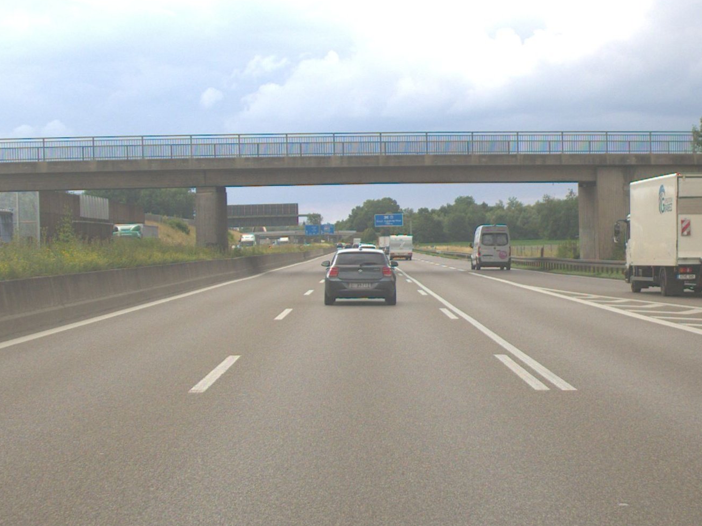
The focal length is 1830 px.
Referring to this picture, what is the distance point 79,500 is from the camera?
1092cm

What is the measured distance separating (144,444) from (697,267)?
3937 centimetres

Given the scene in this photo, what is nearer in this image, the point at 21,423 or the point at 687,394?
the point at 21,423

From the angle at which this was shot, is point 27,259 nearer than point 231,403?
No

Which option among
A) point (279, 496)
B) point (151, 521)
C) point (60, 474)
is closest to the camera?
point (151, 521)

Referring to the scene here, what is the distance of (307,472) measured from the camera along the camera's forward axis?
12197 millimetres

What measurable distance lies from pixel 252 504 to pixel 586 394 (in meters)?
8.26

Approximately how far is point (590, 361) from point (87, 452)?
11.4 metres

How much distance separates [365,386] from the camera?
63.2 feet

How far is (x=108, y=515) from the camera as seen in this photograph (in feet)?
33.9

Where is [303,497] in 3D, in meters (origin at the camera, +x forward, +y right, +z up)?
(10.98, -0.28, -1.40)

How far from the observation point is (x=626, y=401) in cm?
1765

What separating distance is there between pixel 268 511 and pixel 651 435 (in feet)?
16.3

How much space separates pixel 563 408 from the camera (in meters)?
16.9

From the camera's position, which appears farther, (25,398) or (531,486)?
(25,398)

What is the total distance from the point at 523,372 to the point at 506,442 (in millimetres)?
7429

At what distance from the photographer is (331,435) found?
14.5 m

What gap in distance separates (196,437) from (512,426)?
8.81ft

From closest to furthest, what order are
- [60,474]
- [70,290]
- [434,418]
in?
[60,474], [434,418], [70,290]

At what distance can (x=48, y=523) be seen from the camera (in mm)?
10058

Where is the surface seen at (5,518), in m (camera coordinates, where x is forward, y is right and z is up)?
(10.19, -1.92, -1.40)

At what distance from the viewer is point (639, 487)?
11.4 m

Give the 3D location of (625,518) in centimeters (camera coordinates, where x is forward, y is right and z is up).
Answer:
(1014, 152, -141)
